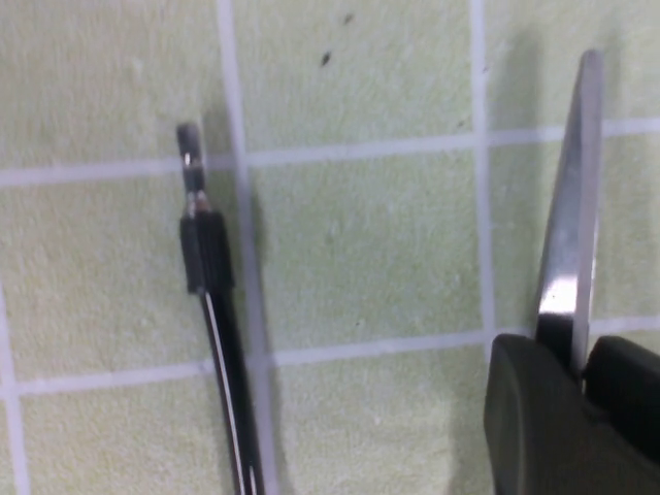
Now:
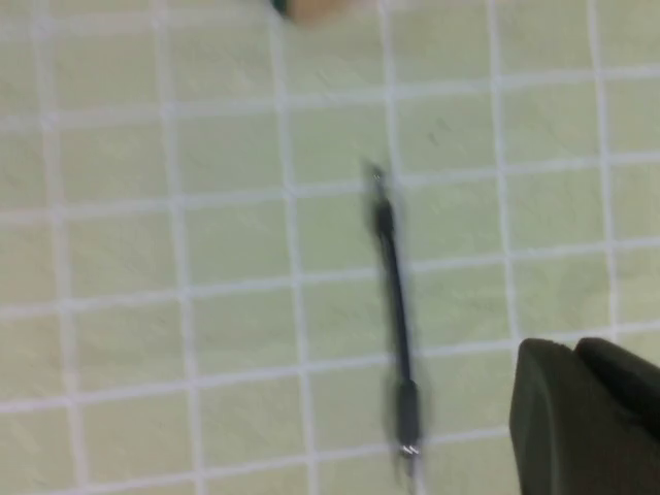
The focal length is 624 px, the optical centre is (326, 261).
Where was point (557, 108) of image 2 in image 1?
[596, 13]
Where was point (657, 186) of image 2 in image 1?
out of view
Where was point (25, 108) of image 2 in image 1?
out of view
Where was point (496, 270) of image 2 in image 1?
[458, 364]
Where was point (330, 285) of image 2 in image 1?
[91, 401]
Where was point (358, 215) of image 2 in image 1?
[153, 247]
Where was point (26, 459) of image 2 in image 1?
out of view
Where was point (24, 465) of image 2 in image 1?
out of view
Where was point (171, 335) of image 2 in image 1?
out of view
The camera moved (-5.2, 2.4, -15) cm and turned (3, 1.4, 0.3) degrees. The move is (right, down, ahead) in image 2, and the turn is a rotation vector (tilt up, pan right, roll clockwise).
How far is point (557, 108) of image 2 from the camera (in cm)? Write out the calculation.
Same point in image 1: (596, 13)
Lens distortion: small
Corrected for the turn = (596, 13) rotated by (-3, -1.4, -0.3) degrees = (572, 51)
Parallax in y = 51 - 108 = -57 px
Pixels from centre = 51 - 261 = -210 px
Depth = (focal length * move down - pixels from centre * move ahead) / parallax = (624 * 2.4 - (-210) * (-15)) / (-57) = (1497.6 - 3150) / (-57) = -1652.4 / (-57) = 29.0 cm
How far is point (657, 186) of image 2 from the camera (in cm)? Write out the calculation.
Same point in image 1: out of view, so can't triangulate
Depth ~ 29.0 cm
